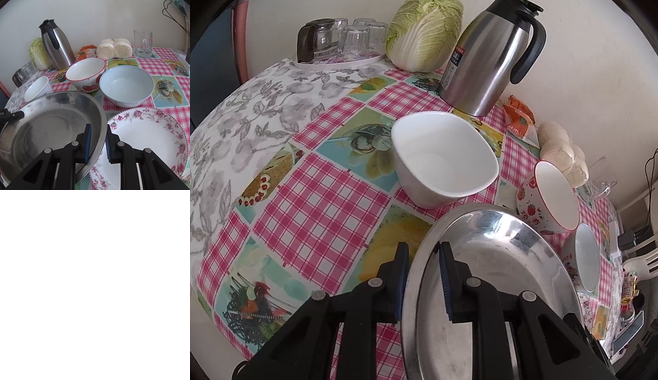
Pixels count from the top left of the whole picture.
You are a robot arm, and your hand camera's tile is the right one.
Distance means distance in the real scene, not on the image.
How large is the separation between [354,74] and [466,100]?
0.788ft

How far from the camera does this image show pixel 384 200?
202 millimetres

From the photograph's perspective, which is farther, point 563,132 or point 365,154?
point 563,132

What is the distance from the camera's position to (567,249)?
0.199 m

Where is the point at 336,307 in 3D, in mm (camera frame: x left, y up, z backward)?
(38, -50, -61)

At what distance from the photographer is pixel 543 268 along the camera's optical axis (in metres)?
0.172

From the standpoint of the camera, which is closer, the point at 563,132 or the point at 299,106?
the point at 299,106

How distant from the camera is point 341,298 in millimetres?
67

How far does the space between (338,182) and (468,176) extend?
6.08 inches

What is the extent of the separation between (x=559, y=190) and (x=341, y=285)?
33.7 centimetres

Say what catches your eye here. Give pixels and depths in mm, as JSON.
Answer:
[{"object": "white bowl", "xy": [441, 156], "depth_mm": 251}, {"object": "tablecloth", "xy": [318, 198], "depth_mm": 179}]

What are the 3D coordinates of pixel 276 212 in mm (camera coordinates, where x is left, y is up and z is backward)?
(163, -22, -155)

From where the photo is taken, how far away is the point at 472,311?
64mm

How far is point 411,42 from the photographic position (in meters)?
0.283

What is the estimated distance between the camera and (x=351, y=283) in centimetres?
14.9

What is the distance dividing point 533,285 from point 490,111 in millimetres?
375

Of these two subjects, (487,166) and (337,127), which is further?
(337,127)

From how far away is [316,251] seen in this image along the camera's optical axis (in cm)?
15.2
